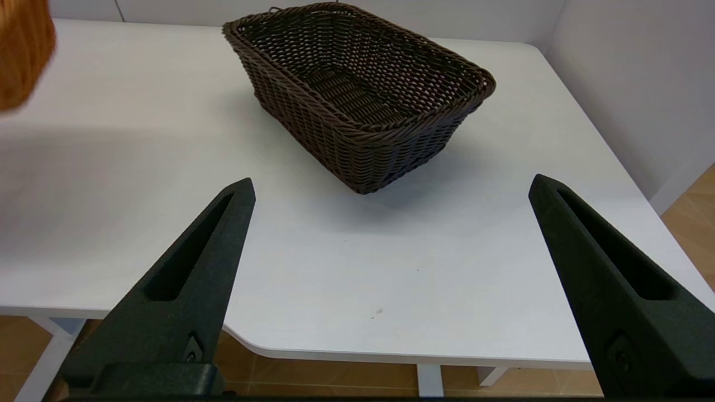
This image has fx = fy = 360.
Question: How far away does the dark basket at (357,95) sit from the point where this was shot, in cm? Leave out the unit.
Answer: 50.4

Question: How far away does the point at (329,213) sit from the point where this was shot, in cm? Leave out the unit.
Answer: 35.5

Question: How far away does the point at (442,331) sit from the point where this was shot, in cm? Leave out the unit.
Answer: 27.2

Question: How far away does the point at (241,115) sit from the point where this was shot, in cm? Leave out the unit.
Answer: 47.4

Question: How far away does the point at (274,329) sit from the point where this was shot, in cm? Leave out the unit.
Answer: 26.7

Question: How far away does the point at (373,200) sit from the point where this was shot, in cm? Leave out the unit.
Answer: 37.0

